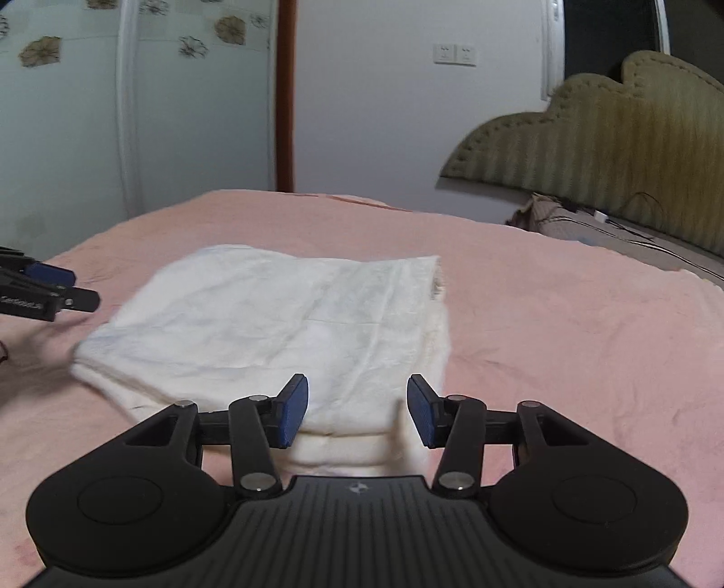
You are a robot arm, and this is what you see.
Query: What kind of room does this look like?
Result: A bedroom
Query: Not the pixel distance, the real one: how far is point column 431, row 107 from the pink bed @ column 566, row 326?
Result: 132.1 cm.
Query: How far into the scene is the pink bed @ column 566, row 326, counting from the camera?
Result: 37.4 cm.
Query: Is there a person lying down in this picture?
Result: No
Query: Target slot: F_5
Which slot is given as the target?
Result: F_5
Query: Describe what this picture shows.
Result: A piece of white folded cloth lies on a pink-covered bed in front of a black gripper, with a padded headboard, a pale wall and frosted panels with flower designs behind it.
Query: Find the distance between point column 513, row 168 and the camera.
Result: 123.0 cm.
